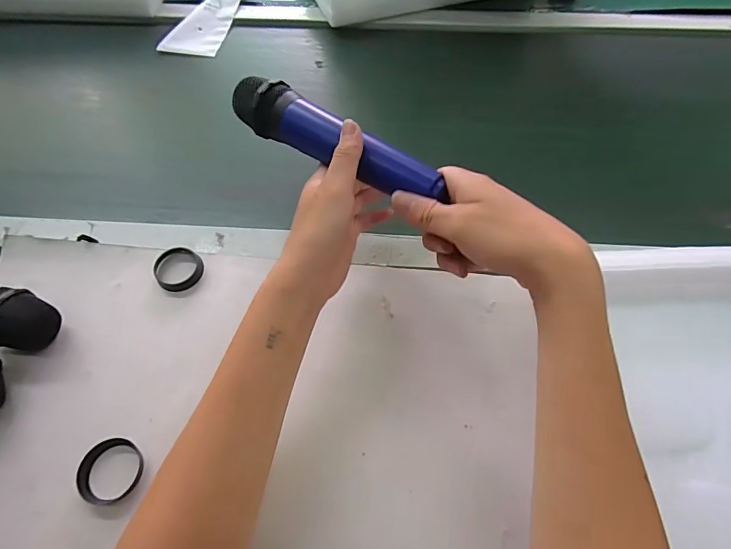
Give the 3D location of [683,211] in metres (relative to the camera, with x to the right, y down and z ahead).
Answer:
(0.371, -0.074, 0.499)

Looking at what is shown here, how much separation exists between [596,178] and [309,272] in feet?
1.51

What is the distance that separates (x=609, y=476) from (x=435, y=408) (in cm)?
13.7

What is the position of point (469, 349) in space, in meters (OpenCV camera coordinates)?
(0.090, 0.065, 0.370)

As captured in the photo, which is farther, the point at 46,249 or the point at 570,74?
the point at 570,74

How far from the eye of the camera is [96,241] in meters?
0.43

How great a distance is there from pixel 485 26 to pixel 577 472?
0.65m

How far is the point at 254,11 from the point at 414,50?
269mm

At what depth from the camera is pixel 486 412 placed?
0.34 metres

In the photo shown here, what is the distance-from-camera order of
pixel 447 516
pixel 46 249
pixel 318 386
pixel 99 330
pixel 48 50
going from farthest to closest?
pixel 48 50 > pixel 46 249 > pixel 99 330 > pixel 318 386 > pixel 447 516

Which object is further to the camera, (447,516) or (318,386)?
(318,386)

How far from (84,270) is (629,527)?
0.47 m

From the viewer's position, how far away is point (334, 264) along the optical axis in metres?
0.31

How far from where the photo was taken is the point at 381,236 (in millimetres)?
436

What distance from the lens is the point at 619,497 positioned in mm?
227

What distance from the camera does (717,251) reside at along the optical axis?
0.36 metres

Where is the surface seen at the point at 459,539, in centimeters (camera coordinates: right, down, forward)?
(6.5, 18.3, 29.7)

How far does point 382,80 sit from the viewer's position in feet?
2.05

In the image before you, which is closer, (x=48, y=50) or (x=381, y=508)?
(x=381, y=508)

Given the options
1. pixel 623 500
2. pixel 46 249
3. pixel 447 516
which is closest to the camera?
pixel 623 500

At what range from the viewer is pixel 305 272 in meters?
0.29

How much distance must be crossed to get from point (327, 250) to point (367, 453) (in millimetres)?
157

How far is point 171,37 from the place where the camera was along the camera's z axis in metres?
0.64
